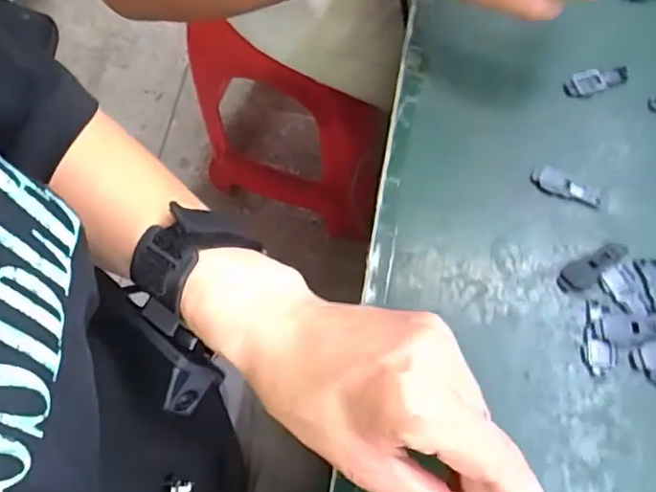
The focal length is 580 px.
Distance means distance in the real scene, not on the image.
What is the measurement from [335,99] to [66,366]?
0.662 meters

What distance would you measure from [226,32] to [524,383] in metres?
0.654

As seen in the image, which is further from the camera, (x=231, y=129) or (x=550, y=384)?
(x=231, y=129)

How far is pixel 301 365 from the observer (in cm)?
23.5

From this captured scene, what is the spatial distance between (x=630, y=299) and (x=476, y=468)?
0.161 m

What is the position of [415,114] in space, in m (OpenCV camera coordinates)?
(0.055, -0.083, 0.366)

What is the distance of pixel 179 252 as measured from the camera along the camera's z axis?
266 mm

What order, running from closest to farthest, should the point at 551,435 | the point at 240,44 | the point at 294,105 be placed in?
1. the point at 551,435
2. the point at 240,44
3. the point at 294,105

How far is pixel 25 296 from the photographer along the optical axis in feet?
0.656

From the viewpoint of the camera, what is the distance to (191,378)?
11.06 inches

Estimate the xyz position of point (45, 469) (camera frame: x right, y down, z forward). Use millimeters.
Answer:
(-94, 74, 193)

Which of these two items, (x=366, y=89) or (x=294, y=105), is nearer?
(x=366, y=89)

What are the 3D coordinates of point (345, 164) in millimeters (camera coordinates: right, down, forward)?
(26, -126, 898)

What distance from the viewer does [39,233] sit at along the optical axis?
0.221 m

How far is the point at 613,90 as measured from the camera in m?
0.364

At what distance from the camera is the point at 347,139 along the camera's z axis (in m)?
0.863

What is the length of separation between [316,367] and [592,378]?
160 mm

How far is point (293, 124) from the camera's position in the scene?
1.216 meters

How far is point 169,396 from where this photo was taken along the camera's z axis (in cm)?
28.1

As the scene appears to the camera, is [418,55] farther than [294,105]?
No

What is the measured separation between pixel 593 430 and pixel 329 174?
0.681 m

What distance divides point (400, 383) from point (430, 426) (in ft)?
0.058

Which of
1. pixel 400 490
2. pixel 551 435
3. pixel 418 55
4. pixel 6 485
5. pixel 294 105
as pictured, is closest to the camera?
pixel 6 485
